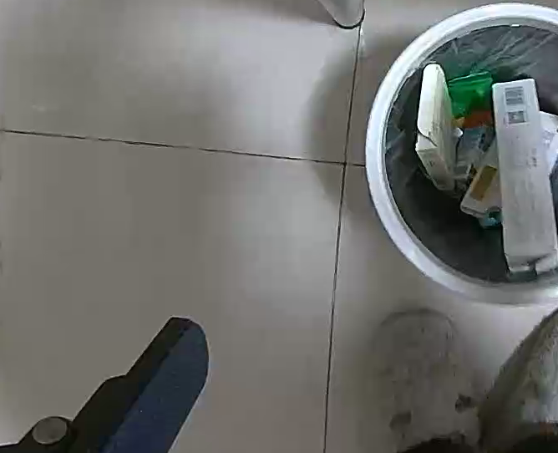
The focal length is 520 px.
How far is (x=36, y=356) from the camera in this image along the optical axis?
0.602m

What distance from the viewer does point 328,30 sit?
48.1 centimetres

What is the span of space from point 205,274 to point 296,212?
0.384 ft

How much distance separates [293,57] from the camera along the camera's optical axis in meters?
0.491

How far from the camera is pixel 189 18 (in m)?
0.510

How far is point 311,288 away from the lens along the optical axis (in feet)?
1.686

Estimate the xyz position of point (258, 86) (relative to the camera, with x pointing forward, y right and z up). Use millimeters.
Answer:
(502, -23, 136)

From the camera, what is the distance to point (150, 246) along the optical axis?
545 mm

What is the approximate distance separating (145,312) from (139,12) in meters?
0.320

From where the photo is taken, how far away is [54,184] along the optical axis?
0.565m

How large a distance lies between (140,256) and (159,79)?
0.184m

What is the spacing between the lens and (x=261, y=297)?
0.525 meters

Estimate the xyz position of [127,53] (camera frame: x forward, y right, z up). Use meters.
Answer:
(0.529, -0.172, 0.179)

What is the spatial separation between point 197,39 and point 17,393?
0.510 meters

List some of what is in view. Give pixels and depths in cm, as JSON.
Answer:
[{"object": "pale tiled floor", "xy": [114, 242], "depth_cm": 55.5}]
